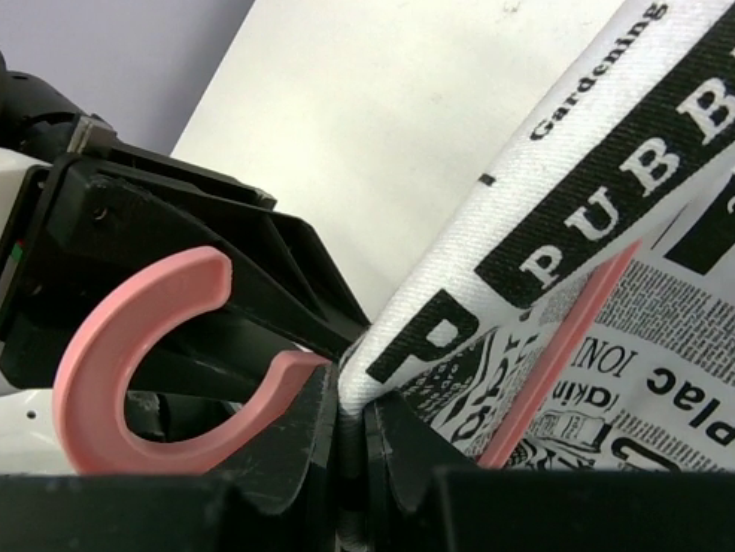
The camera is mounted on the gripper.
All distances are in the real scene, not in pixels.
| distance point (682,346) to point (300,276) | 0.244 metres |
| depth reading for point (500,48) | 0.467 metres |
| point (300,276) camera depth | 0.208 metres |
